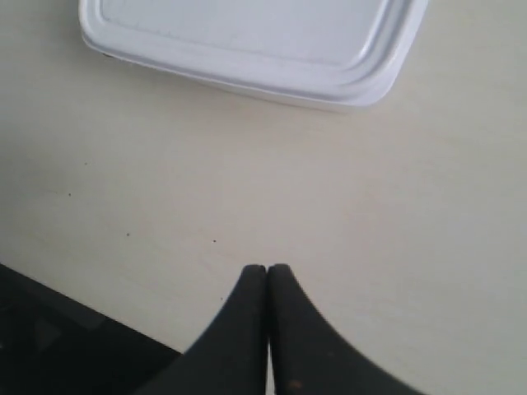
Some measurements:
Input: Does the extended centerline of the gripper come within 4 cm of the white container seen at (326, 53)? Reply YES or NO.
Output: NO
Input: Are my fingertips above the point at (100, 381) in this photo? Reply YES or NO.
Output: YES
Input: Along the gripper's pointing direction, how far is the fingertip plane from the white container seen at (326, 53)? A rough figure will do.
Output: approximately 10 cm
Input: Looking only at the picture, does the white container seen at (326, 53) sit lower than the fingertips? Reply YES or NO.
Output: NO
